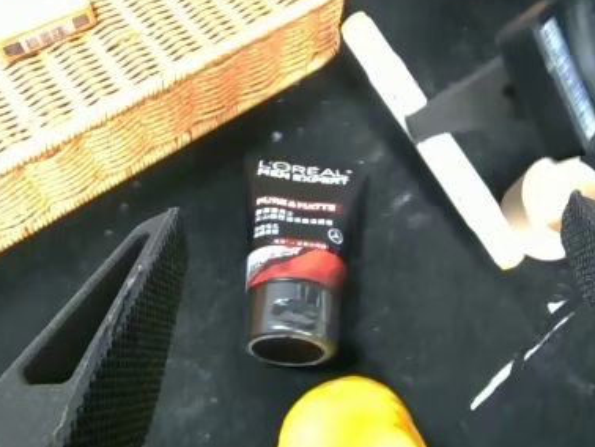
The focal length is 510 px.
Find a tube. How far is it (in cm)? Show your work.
Position in the image: (306, 195)
Endpoints: (247, 258), (346, 270)
Size in pixels = sqrt((346 - 247)^2 + (270 - 258)^2) = 100 px
True size: about 5.2 cm
Depth = focal length * true size / size in pixels = 510 * 5.2 / 100 = 26.5 cm
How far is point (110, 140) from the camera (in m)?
0.268
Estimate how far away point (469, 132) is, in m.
0.347
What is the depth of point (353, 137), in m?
0.334
